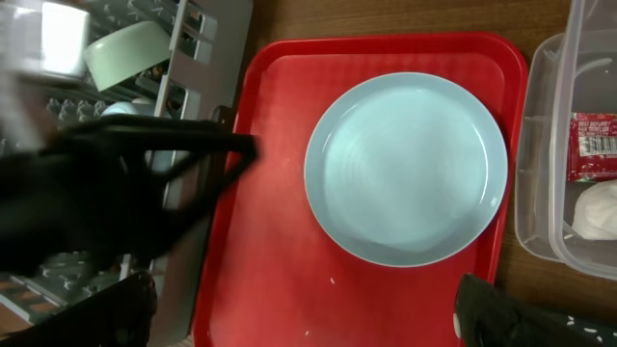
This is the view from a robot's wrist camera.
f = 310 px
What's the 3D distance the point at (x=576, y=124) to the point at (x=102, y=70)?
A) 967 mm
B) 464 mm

B)

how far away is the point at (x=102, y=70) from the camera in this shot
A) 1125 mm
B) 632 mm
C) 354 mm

C)

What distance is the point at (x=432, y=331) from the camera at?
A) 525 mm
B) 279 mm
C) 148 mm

B)

